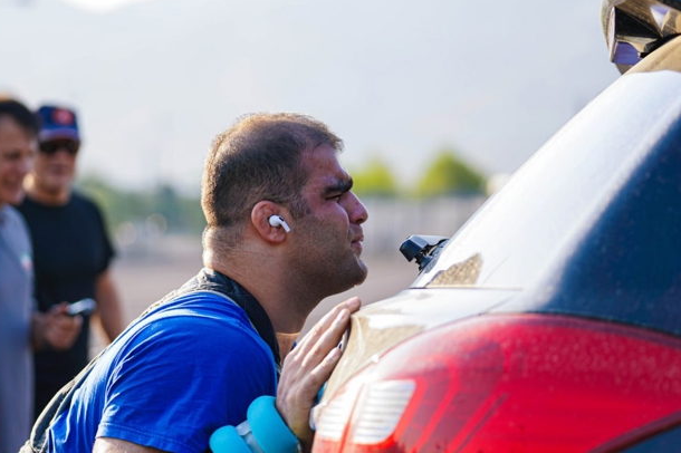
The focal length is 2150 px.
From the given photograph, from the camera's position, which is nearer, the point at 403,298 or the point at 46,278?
the point at 403,298

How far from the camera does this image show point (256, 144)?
5.25 m

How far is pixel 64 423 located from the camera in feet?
16.3

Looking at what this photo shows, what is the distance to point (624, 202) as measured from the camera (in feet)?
10.8

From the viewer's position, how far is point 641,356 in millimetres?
3099

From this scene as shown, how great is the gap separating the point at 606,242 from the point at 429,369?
13.2 inches

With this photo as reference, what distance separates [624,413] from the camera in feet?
9.97

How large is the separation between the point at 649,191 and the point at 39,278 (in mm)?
8005

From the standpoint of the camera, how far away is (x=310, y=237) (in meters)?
5.23

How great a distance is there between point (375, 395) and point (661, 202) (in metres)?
0.54

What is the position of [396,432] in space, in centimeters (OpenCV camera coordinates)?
(8, 31, 323)

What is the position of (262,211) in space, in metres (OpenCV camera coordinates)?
(-0.19, -0.04, 5.15)

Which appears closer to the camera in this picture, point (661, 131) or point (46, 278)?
point (661, 131)

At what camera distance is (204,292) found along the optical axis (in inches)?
196

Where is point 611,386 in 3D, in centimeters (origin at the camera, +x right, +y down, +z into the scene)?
(39, 23, 307)

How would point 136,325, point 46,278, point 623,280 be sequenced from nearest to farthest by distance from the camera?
point 623,280 < point 136,325 < point 46,278

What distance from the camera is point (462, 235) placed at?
159 inches

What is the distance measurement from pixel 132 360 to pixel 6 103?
5976 millimetres

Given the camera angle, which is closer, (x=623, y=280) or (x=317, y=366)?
(x=623, y=280)

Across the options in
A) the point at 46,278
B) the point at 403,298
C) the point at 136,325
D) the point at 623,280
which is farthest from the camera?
the point at 46,278

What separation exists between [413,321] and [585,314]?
0.41m

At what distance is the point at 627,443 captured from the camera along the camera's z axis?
9.91ft

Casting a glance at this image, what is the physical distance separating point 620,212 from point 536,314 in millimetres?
214
